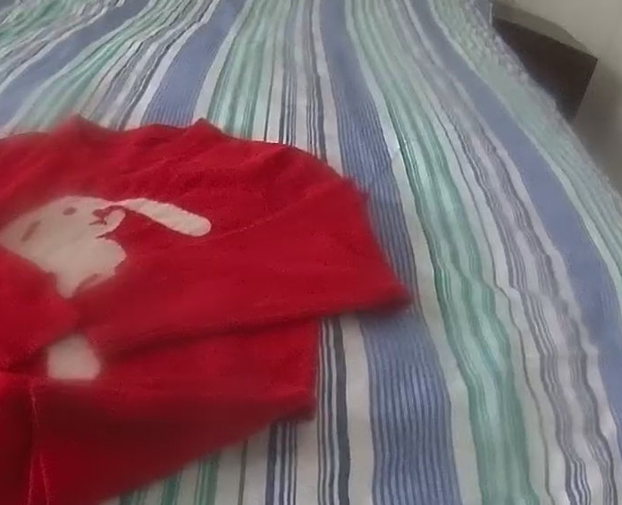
the spot at pixel column 382, row 142 distance from viewpoint:
56.3 centimetres.
farther one between the spot at pixel column 257, row 371 and the spot at pixel column 27, row 72:
The spot at pixel column 27, row 72.
the spot at pixel column 211, row 437 depth from viewpoint:
26.3 centimetres.
estimated depth of the spot at pixel column 407, row 411:
31.5 centimetres.
